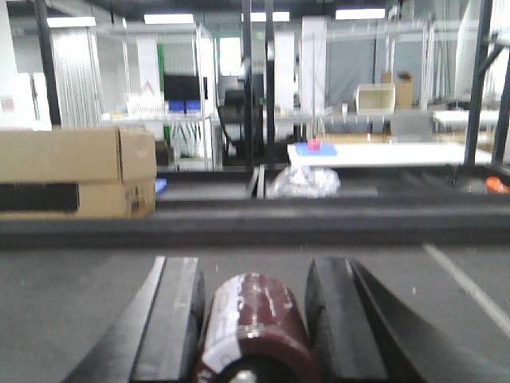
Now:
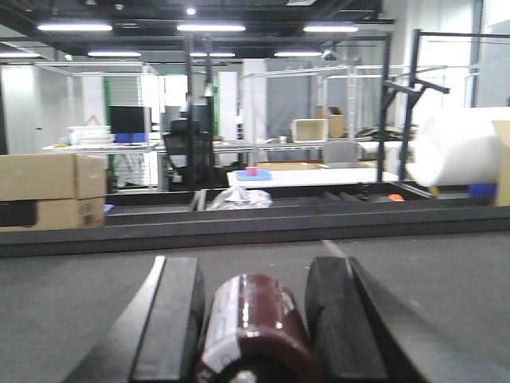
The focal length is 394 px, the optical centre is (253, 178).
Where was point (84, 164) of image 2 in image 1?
[129, 141]
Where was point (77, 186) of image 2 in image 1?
[122, 167]
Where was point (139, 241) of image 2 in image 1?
[190, 232]
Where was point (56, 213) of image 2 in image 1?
[100, 198]
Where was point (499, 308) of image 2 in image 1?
out of view
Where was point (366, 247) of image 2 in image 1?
[468, 254]
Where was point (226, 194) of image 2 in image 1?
[289, 174]
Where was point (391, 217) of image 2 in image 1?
[500, 215]
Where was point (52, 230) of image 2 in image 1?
[95, 217]
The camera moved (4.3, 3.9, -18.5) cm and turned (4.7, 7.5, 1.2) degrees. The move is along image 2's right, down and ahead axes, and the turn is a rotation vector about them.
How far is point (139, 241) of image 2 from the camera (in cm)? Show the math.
Same point in image 1: (190, 232)
Lens distortion: small
Without the rotation = (190, 232) rotated by (-4.7, -7.5, -1.2) degrees = (136, 270)
Shift in y = 270 - 241 = 29 px
Pixels from centre = 270 - 178 = 92 px
Depth = (focal length * move down - pixels from centre * move ahead) / shift = (394 * 3.9 - 92 * (-18.5)) / 29 = (1536.6 - (-1702)) / 29 = 3238.6 / 29 = 111.7 cm
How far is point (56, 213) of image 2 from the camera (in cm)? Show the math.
Same point in image 1: (100, 198)
Lens distortion: small
Without the rotation = (100, 198) rotated by (-4.7, -7.5, -1.2) degrees = (36, 237)
Shift in y = 237 - 213 = 24 px
Pixels from centre = 237 - 178 = 59 px
Depth = (focal length * move down - pixels from centre * move ahead) / shift = (394 * 3.9 - 59 * (-18.5)) / 24 = (1536.6 - (-1091.5)) / 24 = 2628.1 / 24 = 109.5 cm
